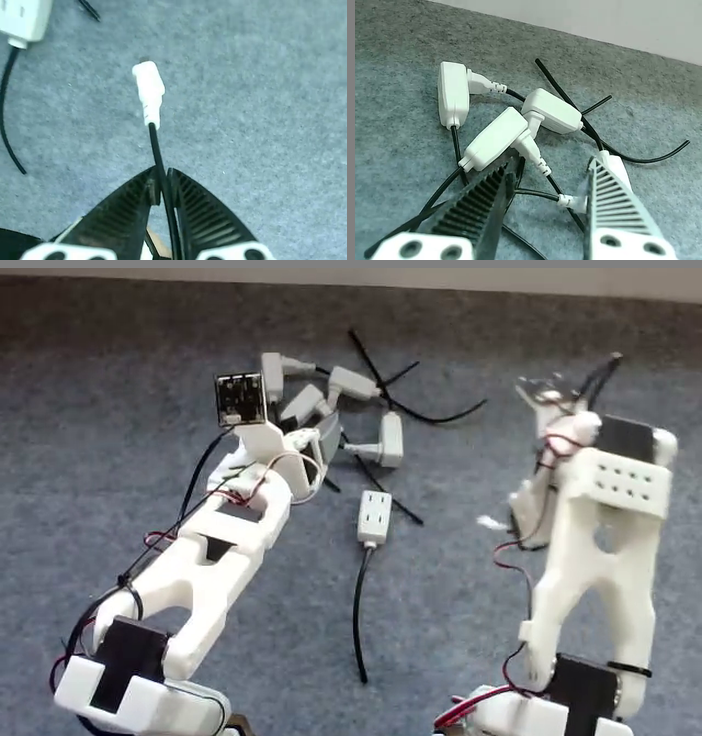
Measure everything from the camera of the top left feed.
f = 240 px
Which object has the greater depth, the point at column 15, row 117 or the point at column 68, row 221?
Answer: point at column 68, row 221
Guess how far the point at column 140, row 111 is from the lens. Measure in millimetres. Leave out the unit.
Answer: 208
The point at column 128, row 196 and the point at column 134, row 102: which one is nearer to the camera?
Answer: point at column 128, row 196
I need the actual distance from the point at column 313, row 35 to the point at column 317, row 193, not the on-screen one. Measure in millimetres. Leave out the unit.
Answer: 145
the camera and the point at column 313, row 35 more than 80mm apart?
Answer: yes
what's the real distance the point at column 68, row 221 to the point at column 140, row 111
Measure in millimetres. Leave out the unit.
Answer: 147
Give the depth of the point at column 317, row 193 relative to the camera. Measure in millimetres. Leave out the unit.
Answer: 235
